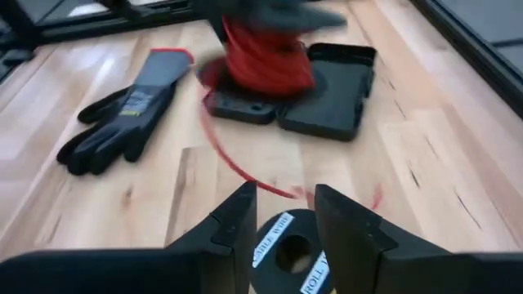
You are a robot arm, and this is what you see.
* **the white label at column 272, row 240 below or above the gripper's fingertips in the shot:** below
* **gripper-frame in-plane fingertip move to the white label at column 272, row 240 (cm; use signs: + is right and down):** (-0.4, 7.1)
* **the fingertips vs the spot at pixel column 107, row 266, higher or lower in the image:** higher
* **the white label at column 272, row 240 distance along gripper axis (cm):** 5.7
